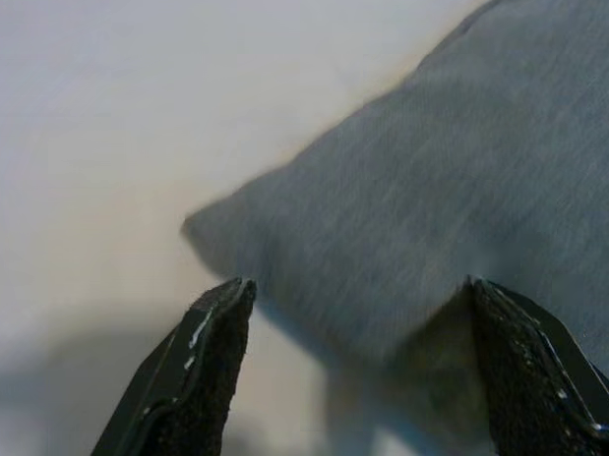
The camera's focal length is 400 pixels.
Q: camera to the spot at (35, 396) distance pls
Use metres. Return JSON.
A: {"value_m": 0.116}
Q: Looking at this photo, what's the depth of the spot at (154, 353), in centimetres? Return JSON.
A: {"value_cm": 7.8}
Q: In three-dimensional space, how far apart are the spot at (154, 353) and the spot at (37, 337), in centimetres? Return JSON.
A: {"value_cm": 7.0}
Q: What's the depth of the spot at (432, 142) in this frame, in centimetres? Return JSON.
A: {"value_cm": 11.8}
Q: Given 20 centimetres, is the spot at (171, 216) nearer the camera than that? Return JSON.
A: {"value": true}
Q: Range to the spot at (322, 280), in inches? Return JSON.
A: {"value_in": 4.4}
